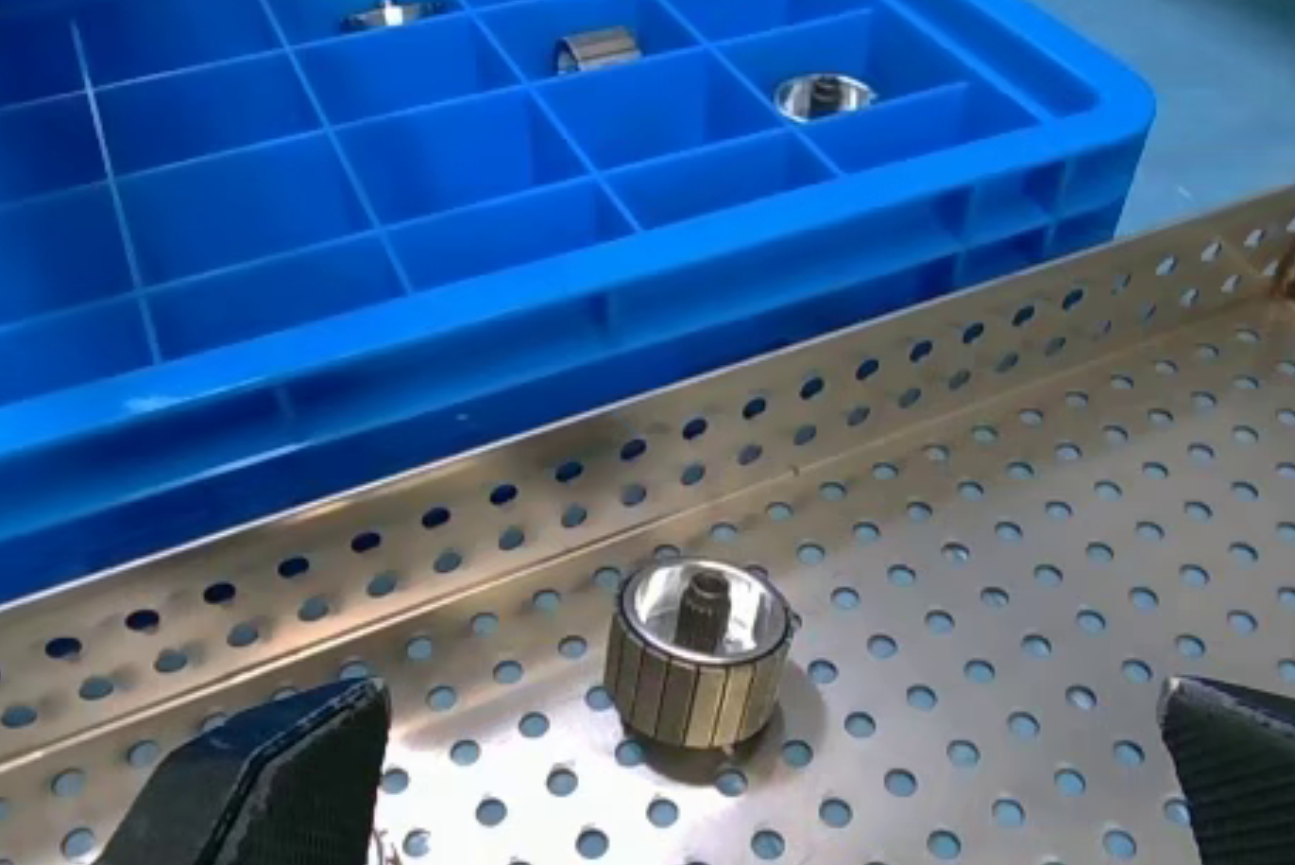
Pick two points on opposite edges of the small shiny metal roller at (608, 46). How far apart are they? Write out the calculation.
Real size: about 2.4 cm
Endpoints: (557, 55), (636, 42)
Size in pixels = sqrt((636 - 557)^2 + (55 - 42)^2) = 80 px
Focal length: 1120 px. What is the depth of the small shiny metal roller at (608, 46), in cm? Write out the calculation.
Distance = focal length * real size / size in pixels = 1120 * 2.4 / 80 = 33.6 cm
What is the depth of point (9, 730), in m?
0.216
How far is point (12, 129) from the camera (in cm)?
30.8
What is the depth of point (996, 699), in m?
0.231
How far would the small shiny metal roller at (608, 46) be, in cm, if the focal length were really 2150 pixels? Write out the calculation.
Distance = focal length * real size / size in pixels = 2150 * 2.4 / 80 = 64.5 cm
